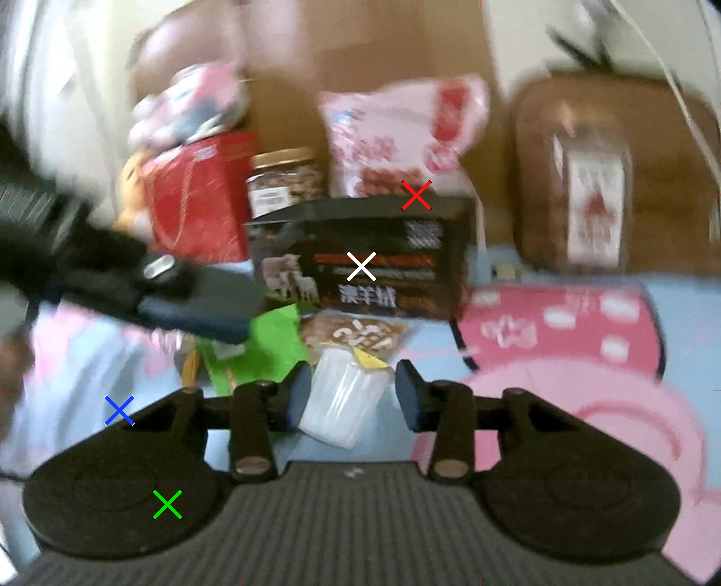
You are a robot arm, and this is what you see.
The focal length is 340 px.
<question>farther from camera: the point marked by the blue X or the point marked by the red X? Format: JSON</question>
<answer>{"result": "point marked by the red X"}</answer>
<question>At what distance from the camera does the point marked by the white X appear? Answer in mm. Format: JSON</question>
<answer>{"result_mm": 269}</answer>
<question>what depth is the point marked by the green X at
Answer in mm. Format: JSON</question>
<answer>{"result_mm": 42}</answer>
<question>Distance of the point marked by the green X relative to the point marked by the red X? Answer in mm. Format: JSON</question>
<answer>{"result_mm": 354}</answer>
